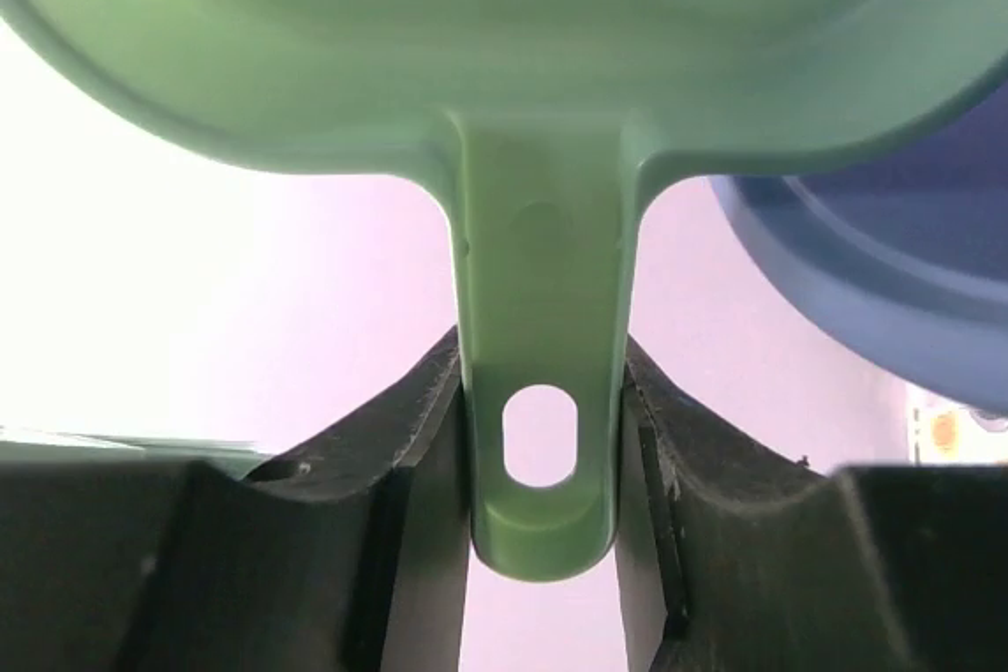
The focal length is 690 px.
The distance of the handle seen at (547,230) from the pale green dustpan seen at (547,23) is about 3.4 cm.
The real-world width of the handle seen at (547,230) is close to 2.5 cm.
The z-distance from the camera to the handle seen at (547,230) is 9.9 cm.
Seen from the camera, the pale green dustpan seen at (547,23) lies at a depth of 10.8 cm.
